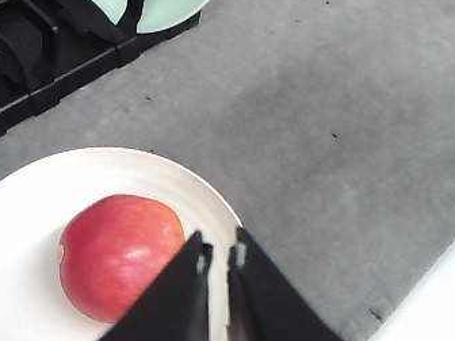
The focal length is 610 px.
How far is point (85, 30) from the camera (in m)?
0.55
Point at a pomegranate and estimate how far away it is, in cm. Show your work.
Location: (118, 242)
Opposite edges: (69, 300), (155, 200)
Apparent size = sqrt((155 - 69)^2 + (300 - 200)^2) = 132 px
Actual size: about 7.8 cm
Depth = focal length * actual size / apparent size = 610 * 7.8 / 132 = 36.0 cm
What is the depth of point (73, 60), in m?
0.53
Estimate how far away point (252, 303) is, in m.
0.09
